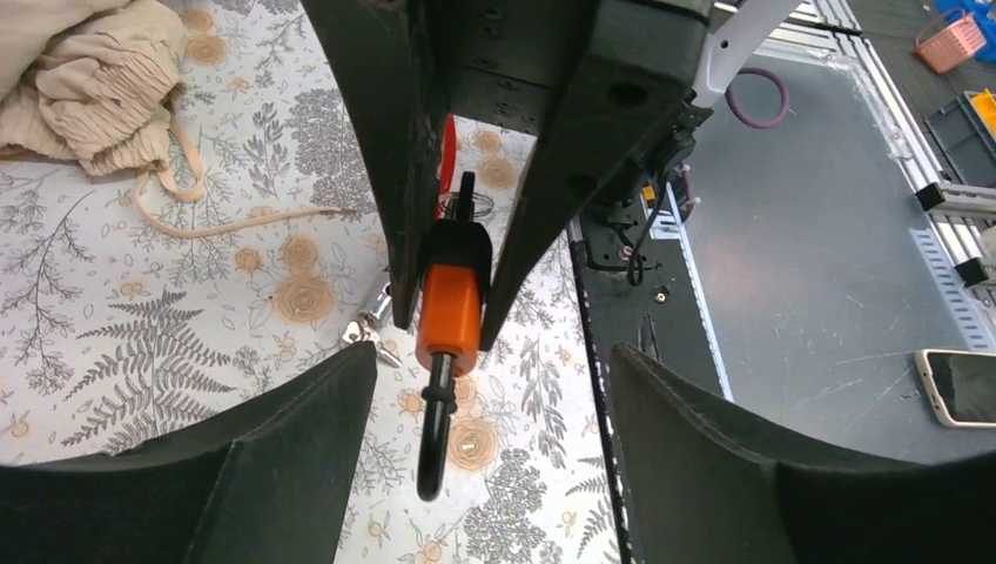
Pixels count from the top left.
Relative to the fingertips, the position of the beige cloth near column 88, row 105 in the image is higher.
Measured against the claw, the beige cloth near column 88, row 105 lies left.
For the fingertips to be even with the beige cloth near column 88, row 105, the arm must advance 0.271 m.
